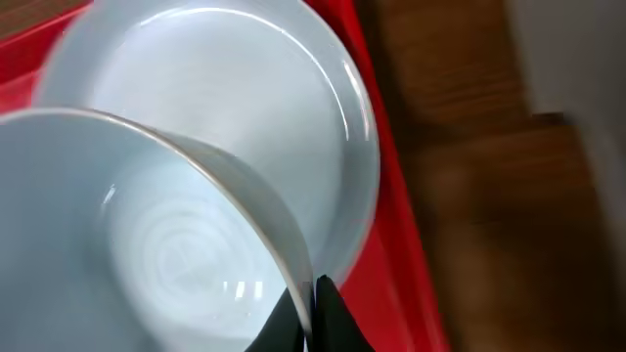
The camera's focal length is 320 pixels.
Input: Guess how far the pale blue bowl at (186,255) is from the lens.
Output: 12.3 cm.
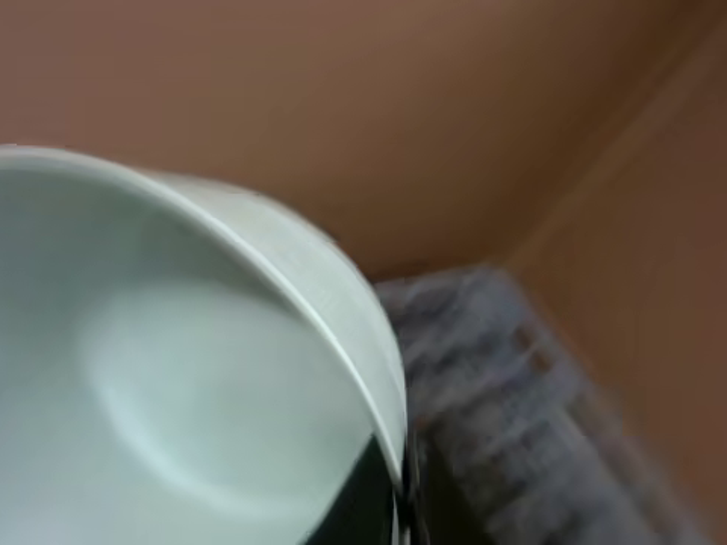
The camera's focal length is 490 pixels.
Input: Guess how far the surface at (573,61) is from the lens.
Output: 38.9 cm.
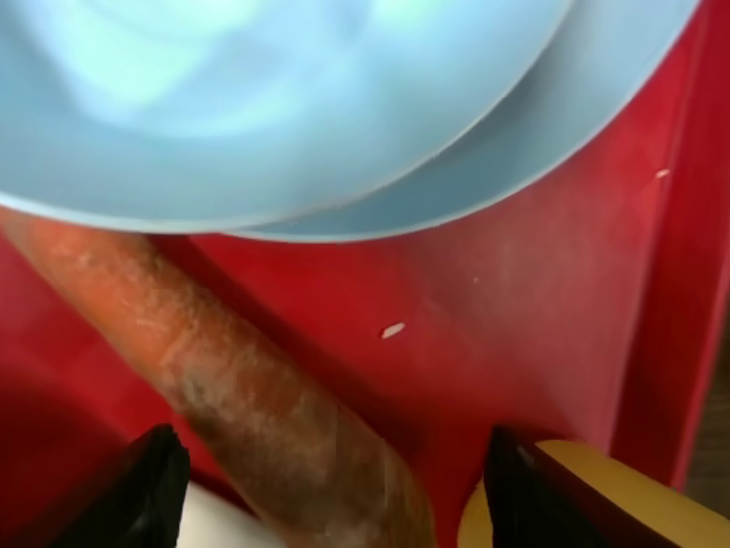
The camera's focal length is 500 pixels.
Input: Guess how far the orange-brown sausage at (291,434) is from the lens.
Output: 9.9 cm.
